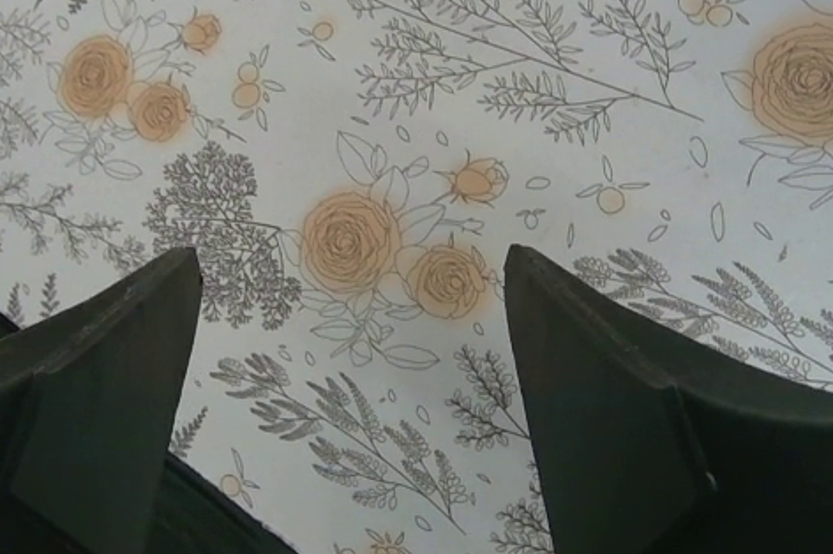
> How far left or right of the fingertips is the fabric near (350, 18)?
left: 2 mm
> How far ahead of your fingertips is the fabric, counting only the way the gripper faces?
a: 152 mm
b: 91 mm
a
